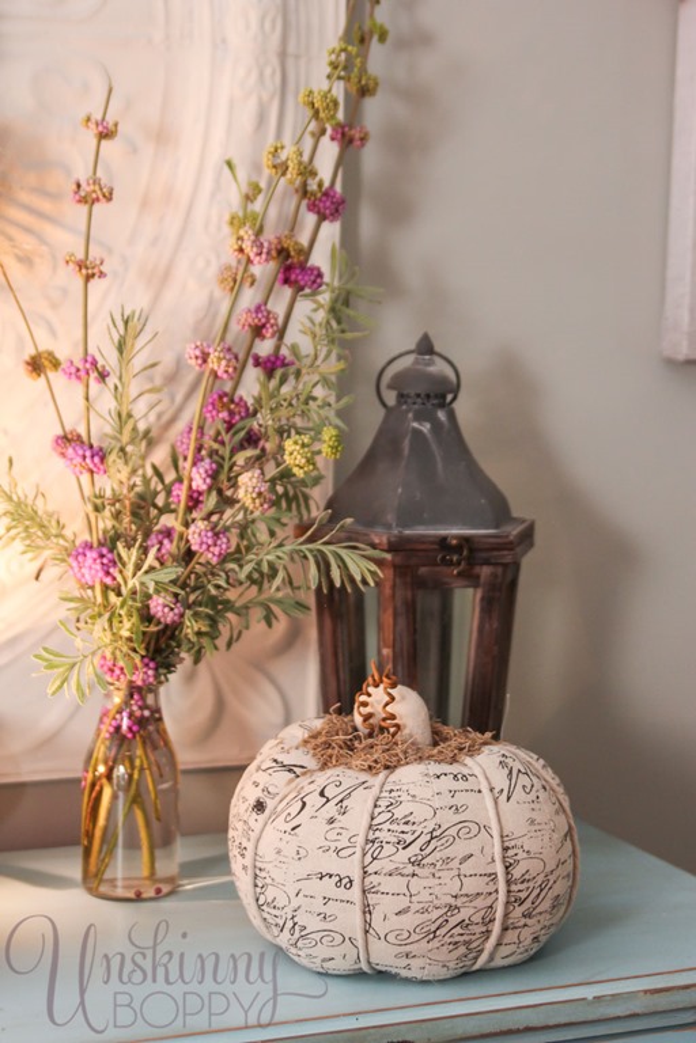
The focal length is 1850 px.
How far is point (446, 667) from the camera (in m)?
1.53
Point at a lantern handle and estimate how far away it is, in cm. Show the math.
Location: (411, 352)
Opposite edges: (377, 376), (460, 376)
Span in pixels = 460 - 377 = 83 px
Actual span ≈ 7.3 cm
Depth = focal length × actual span / span in pixels = 1850 × 7.3 / 83 = 162.7 cm
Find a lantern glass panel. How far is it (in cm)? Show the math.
Location: (443, 649)
Opposite edges: (443, 590), (443, 720)
Span in pixels = 720 - 590 = 130 px
Actual span ≈ 10.7 cm
Depth = focal length × actual span / span in pixels = 1850 × 10.7 / 130 = 152.3 cm
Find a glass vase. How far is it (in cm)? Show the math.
Location: (131, 800)
Opposite edges: (128, 898), (133, 686)
Span in pixels = √((133 - 128)² + (898 - 686)²) = 212 px
Actual span ≈ 16.6 cm
Depth = focal length × actual span / span in pixels = 1850 × 16.6 / 212 = 144.9 cm
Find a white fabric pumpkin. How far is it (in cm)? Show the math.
Location: (403, 860)
Opposite edges: (231, 849), (577, 868)
Span in pixels = √((577 - 231)² + (868 - 849)²) = 347 px
Actual span ≈ 24.0 cm
Depth = focal length × actual span / span in pixels = 1850 × 24.0 / 347 = 128.0 cm
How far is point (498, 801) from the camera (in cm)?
129.6
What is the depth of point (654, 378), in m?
1.79
